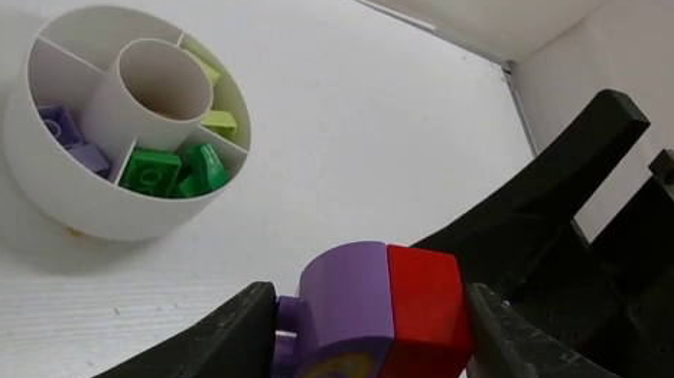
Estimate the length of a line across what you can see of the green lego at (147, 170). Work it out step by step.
Physical size ≈ 3.2 cm
Endpoints: (128, 163), (175, 181)
Apparent size = √((175 - 128)² + (181 - 163)²) = 50 px
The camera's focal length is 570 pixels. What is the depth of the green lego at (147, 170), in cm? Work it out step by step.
Distance = focal length × physical size / apparent size = 570 × 3.2 / 50 = 36.5 cm
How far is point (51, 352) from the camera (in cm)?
36.0
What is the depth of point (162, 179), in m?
0.383
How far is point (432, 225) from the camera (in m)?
0.682
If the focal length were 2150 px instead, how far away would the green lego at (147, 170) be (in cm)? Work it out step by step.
Distance = focal length × physical size / apparent size = 2150 × 3.2 / 50 = 137.6 cm
